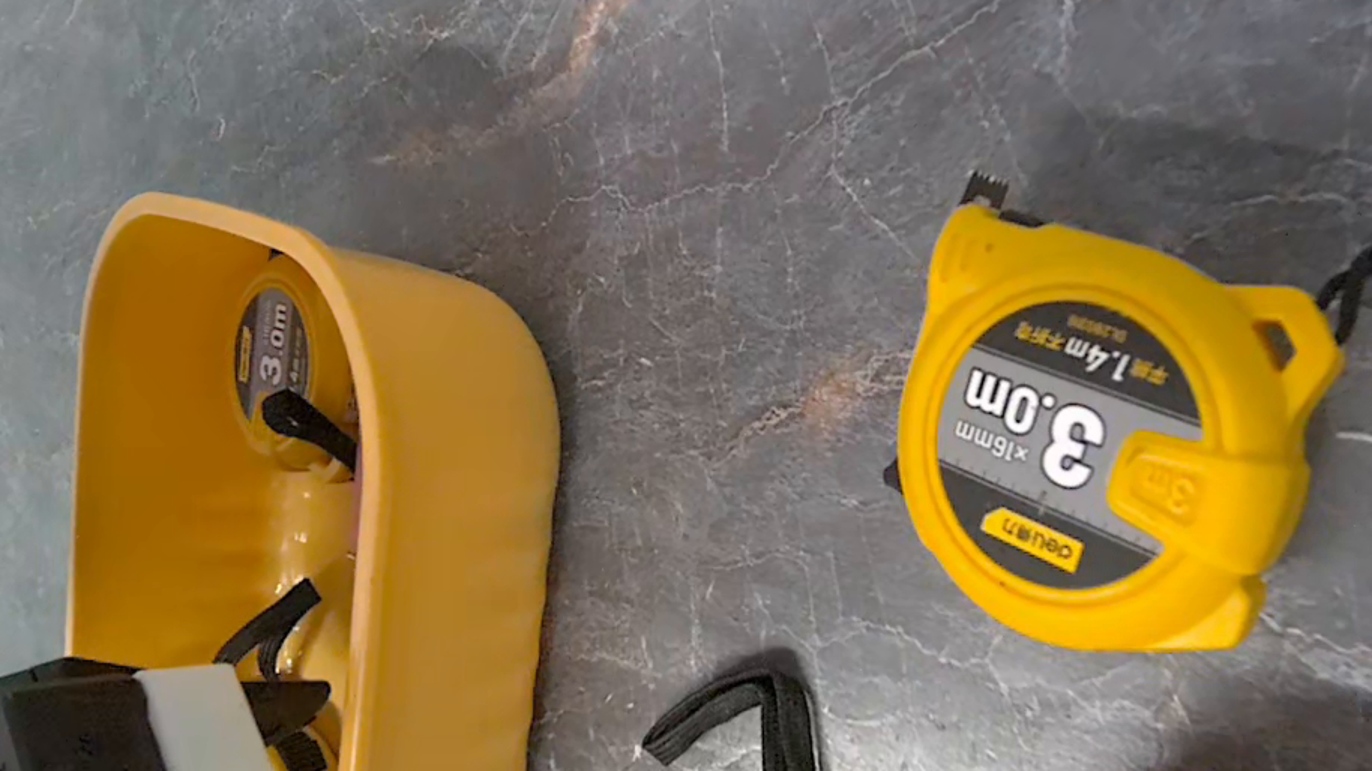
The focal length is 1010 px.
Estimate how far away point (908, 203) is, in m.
0.205
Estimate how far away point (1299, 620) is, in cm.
16.4
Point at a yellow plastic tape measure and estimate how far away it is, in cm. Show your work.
Pixel: (1110, 387)
Opposite edges: (908, 373), (1299, 511)
Size in pixels = √((1299 − 908)² + (511 − 373)²) = 415 px
Physical size ≈ 6.0 cm
Distance from the camera = focal length × physical size ÷ size in pixels = 1010 × 6.0 ÷ 415 = 14.6 cm
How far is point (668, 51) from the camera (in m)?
0.244
